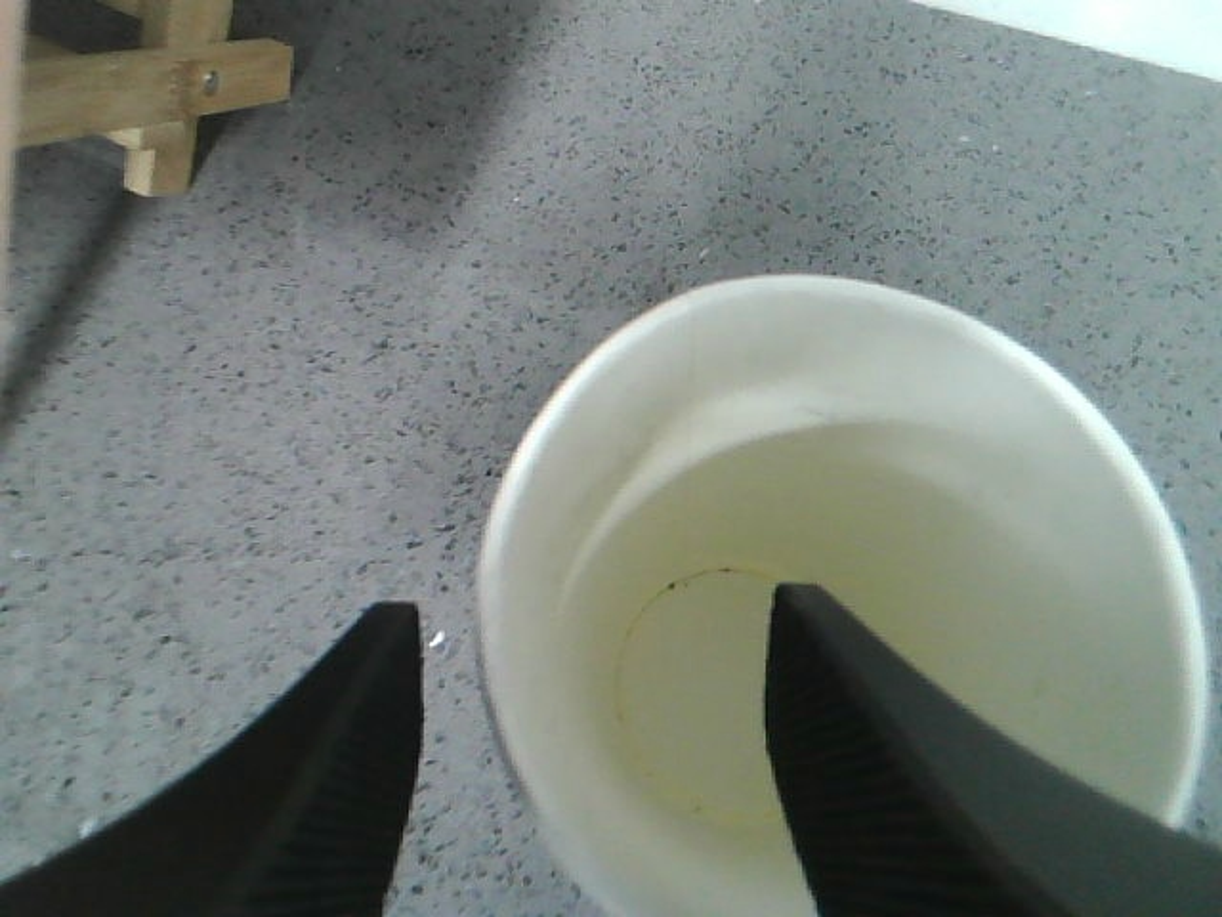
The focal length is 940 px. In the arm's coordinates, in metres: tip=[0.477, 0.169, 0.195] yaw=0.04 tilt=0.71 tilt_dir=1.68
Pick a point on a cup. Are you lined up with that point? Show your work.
Cup: pixel (841, 574)
Spot straight below the gripper: (600, 680)
Gap right in the picture ≈ 0.050 m
Gap up in the picture ≈ 0.022 m
Picture right, in the arm's axes = (cos(yaw), sin(yaw)) = (cos(0.04), sin(0.04)) = (0.999, 0.040)
Picture up, in the arm's axes = (-sin(yaw), cos(yaw)) = (-0.040, 0.999)
Move = gap right × picture right + gap up × picture up = 0.050 × (0.999, 0.040) + 0.022 × (-0.040, 0.999) = (0.049, 0.024) m
Target = tip + move = (0.477, 0.169) + (0.049, 0.024) = (0.526, 0.193) m
Distance to move = √(0.049² + 0.024²) = 0.055 m
Lined up (within 0.02 m)? 0.055 ≥ 0.02, so no
